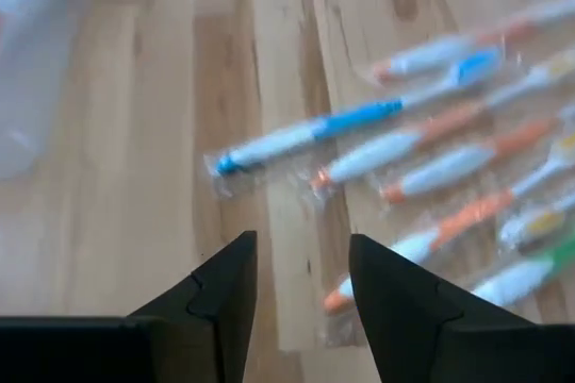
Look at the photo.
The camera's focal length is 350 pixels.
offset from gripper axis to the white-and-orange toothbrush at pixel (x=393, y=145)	Right by 0.060 metres / up by 0.013 metres
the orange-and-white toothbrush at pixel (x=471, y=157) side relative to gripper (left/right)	Right
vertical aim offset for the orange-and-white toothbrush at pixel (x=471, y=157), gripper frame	Up by 0.007 metres
